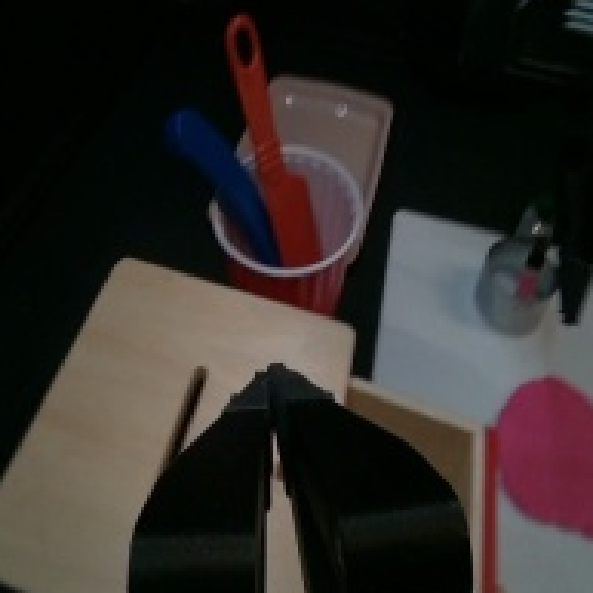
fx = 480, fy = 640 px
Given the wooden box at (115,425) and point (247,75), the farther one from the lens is point (247,75).
